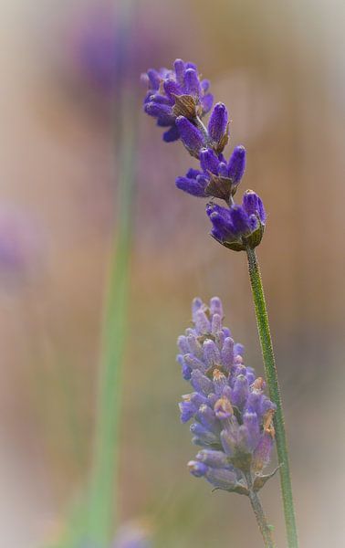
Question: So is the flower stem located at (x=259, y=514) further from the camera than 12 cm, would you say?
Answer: Yes.

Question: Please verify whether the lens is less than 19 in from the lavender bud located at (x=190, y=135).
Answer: Yes.

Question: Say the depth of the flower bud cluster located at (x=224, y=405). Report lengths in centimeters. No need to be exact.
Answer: Its depth is about 20 cm.

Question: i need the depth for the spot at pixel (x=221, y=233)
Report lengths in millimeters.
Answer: I'd say 204 mm.

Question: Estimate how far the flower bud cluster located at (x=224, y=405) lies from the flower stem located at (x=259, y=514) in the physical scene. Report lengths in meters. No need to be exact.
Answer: About 0.02 m, straight-line.

